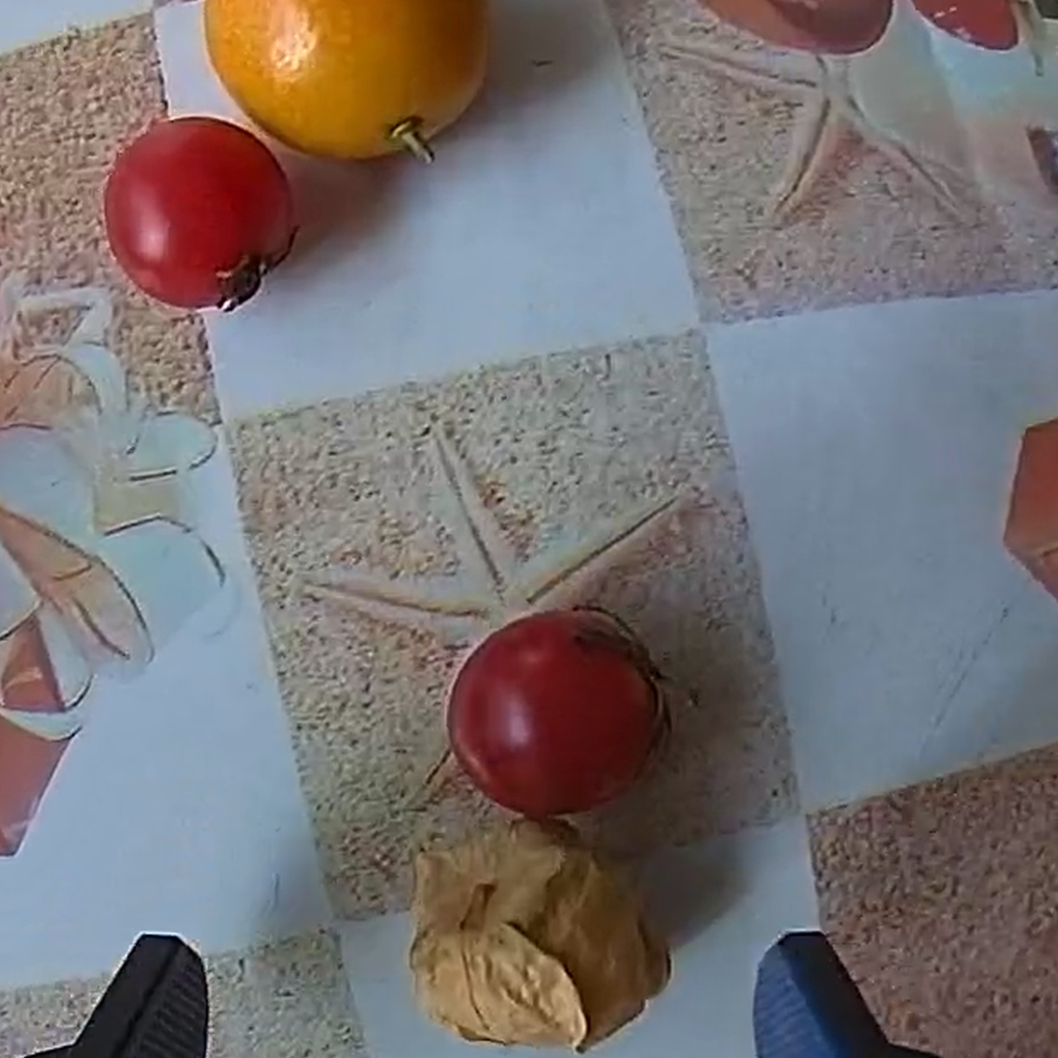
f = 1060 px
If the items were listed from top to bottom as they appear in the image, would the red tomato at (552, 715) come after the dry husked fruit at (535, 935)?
no
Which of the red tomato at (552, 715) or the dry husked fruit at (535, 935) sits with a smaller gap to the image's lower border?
the dry husked fruit
